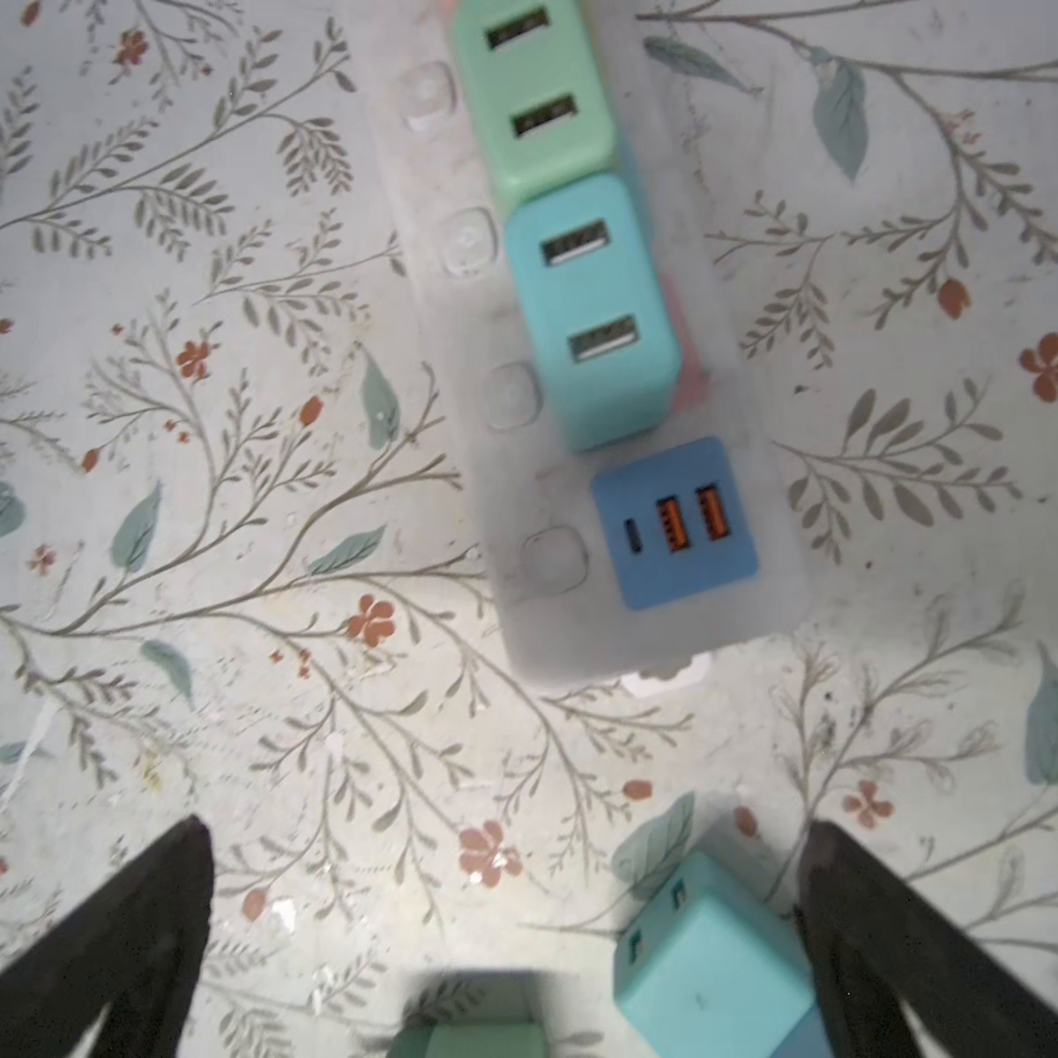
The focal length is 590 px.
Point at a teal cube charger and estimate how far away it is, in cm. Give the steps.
Pixel: (605, 343)
Edges: (528, 332), (660, 290)
Span in the image = sqrt((660 - 528)^2 + (332 - 290)^2) = 139 px
True span: about 2.5 cm
Distance from the camera = focal length * true span / span in the image = 590 * 2.5 / 139 = 10.6 cm
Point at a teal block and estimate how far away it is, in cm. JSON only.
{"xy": [711, 964], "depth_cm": 14.6}
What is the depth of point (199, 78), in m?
0.21
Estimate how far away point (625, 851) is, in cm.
17.5
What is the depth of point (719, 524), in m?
0.15
